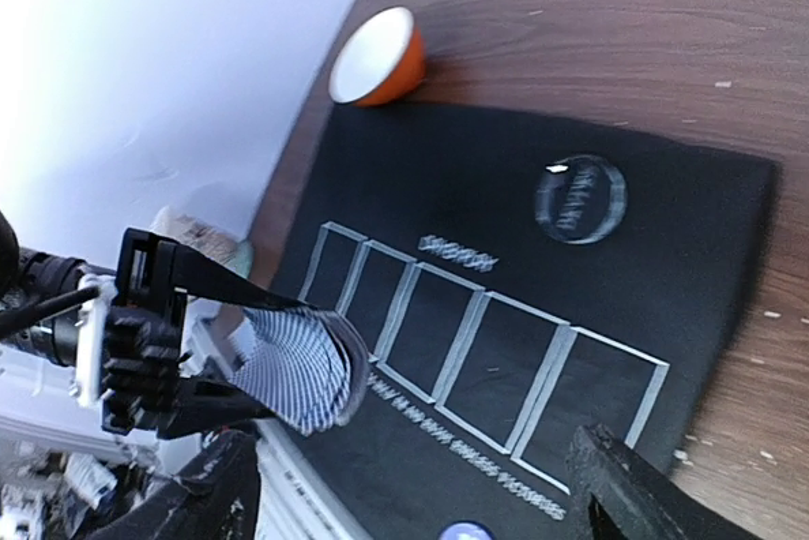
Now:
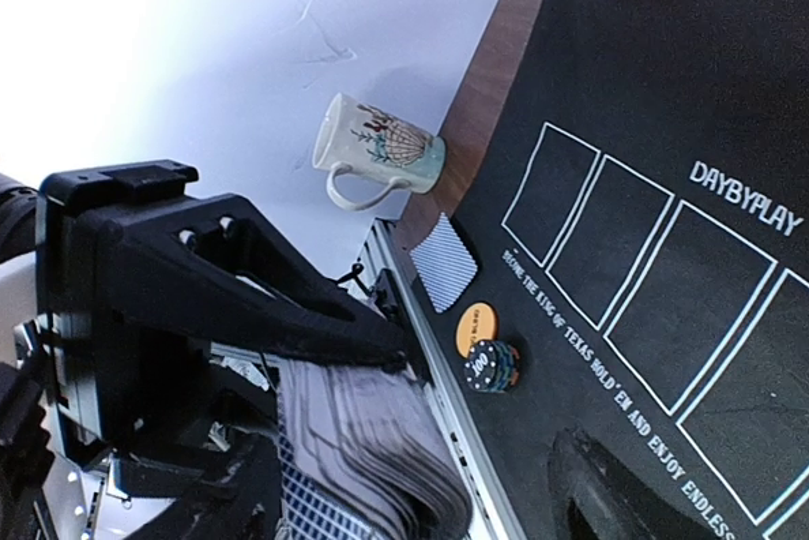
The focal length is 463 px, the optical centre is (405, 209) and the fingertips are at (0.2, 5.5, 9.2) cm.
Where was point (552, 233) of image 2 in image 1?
[336, 301]
